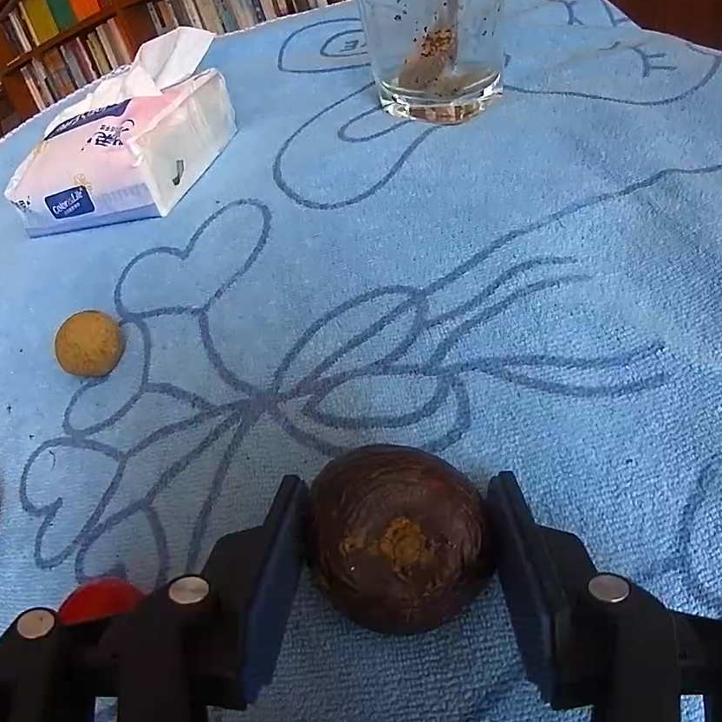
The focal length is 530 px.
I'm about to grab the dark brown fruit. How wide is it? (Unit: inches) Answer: That'd be about 1.4in.
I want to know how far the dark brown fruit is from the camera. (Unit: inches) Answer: Its depth is about 3.9in.
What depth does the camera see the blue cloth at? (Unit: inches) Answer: Roughly 6.1in.
